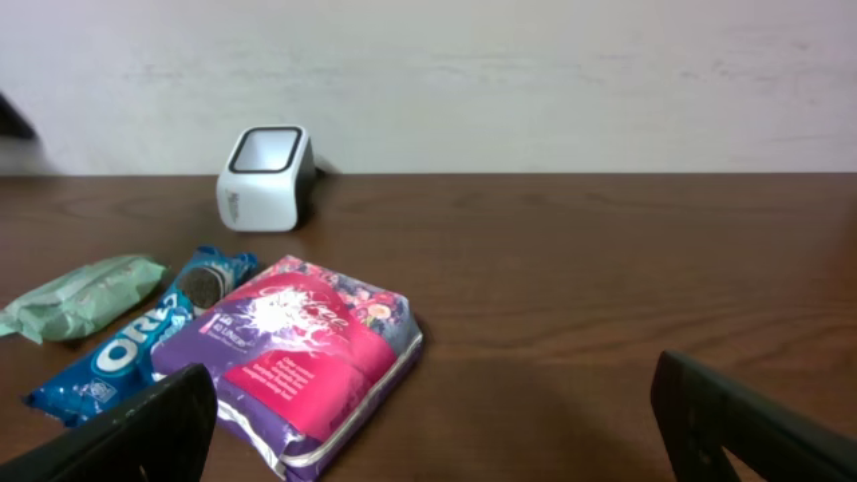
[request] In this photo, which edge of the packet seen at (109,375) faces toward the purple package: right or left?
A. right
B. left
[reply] A. right
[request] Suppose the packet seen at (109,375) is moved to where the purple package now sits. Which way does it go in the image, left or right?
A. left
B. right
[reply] B. right
